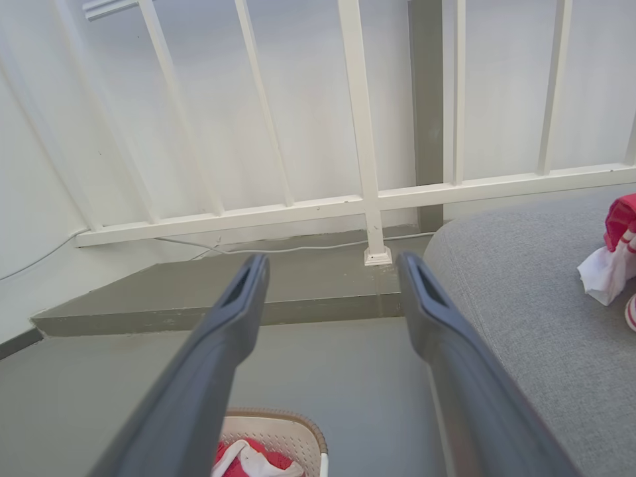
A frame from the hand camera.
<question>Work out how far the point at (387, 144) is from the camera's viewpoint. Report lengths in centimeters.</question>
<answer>97.3 cm</answer>
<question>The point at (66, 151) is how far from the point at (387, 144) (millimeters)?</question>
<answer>895 mm</answer>
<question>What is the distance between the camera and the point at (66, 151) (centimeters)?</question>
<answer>86.0 cm</answer>
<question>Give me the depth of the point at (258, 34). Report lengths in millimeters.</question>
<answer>856 mm</answer>
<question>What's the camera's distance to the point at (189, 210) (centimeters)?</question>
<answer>111.4 cm</answer>
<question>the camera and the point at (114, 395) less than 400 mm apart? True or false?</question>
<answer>false</answer>
